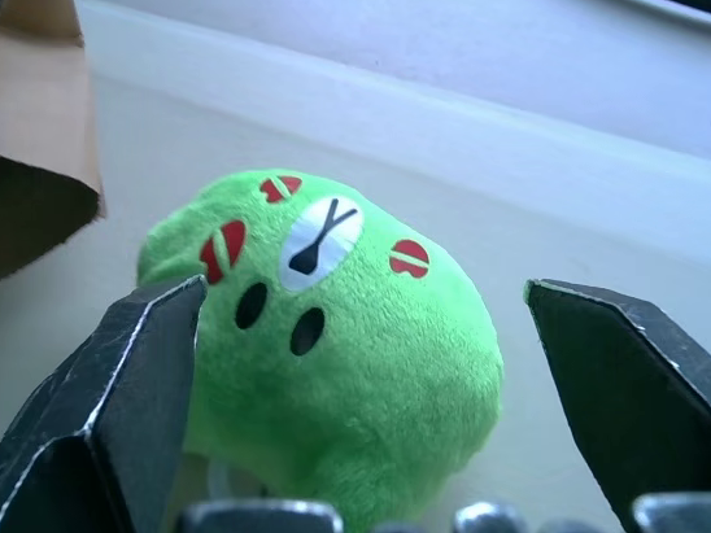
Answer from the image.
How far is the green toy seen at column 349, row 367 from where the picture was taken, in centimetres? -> That's 11.1 cm.
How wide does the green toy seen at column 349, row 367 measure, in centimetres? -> About 10.0 cm, judging by the image.
